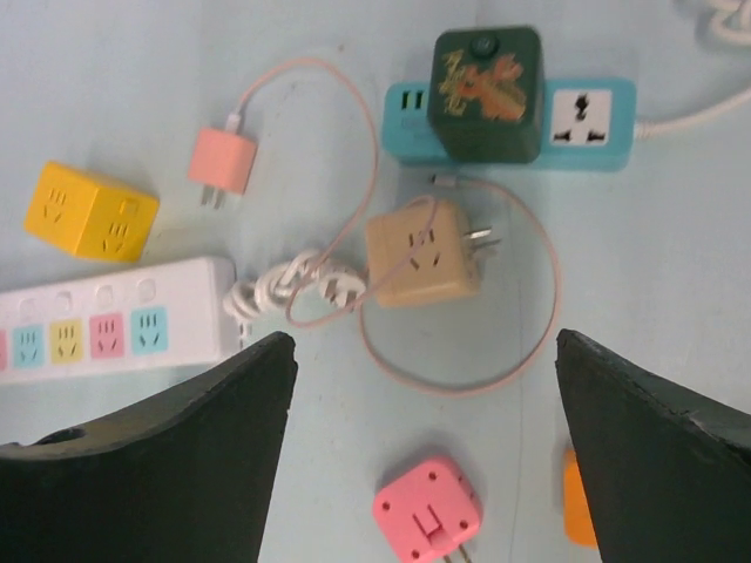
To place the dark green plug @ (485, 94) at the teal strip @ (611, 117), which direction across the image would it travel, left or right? Right.
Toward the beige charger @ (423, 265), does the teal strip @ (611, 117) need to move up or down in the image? Down.
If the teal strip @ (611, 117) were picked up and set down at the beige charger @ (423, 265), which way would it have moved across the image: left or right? Left.
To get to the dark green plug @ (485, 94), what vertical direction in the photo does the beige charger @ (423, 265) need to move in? Up.
